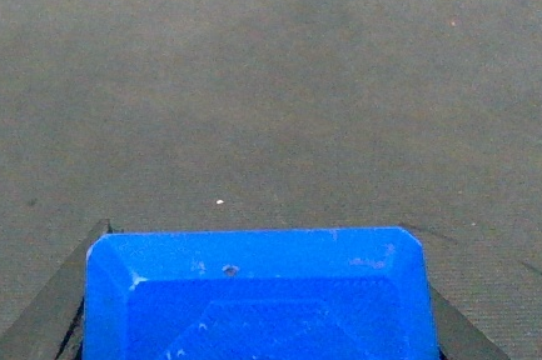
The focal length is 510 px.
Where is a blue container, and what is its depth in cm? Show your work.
Position in the image: (265, 314)
Opposite edges: (85, 314), (431, 314)
Span in the image = 431 - 85 = 346 px
Real span ≈ 4.6 cm
Distance = focal length × real span / span in the image = 510 × 4.6 / 346 = 6.8 cm
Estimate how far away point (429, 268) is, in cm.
30.3
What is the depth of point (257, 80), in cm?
45.7
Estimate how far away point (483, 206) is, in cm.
33.0
